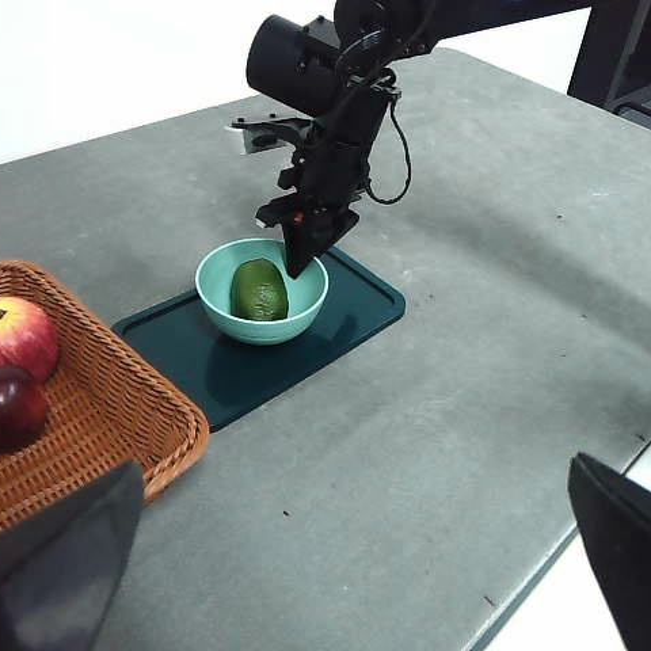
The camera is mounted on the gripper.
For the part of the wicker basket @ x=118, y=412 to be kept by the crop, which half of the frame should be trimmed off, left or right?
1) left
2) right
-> 2
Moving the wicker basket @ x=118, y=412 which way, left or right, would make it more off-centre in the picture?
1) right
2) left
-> 2
